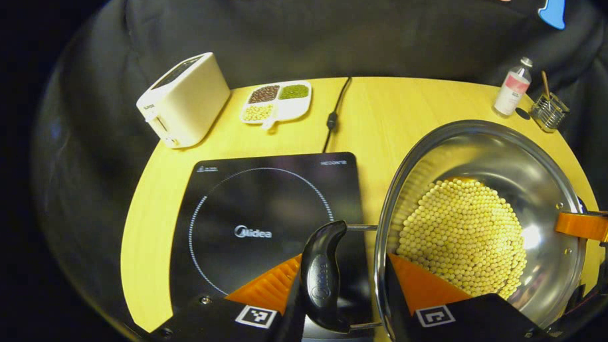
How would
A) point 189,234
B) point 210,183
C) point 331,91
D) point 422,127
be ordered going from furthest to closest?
point 331,91, point 422,127, point 210,183, point 189,234

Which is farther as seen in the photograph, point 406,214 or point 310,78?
point 310,78

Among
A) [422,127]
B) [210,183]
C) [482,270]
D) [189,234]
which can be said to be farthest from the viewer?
[422,127]

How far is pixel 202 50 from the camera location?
44.2cm

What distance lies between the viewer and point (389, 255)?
124 mm

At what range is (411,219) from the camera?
174mm

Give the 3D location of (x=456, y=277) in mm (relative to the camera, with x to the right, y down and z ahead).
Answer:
(131, 113, 132)

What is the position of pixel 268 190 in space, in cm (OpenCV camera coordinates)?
(-4.8, 2.9, 27.7)

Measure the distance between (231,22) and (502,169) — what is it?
612 mm

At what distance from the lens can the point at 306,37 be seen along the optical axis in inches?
15.95

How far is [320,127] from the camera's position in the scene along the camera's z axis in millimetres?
397

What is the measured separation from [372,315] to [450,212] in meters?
0.143

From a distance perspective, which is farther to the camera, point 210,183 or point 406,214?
point 210,183

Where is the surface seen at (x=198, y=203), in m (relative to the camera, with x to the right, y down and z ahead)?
(-0.158, 0.053, 0.283)

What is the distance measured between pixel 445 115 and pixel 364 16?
309mm

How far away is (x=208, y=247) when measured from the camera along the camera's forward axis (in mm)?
239

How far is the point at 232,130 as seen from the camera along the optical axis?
0.439 metres

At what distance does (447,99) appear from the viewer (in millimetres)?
394

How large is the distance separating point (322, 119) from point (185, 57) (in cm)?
46.4

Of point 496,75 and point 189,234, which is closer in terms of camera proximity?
point 189,234

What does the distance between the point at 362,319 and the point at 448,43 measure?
62.4 cm

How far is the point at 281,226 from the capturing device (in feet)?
0.794

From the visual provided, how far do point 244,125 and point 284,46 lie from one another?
0.782 feet
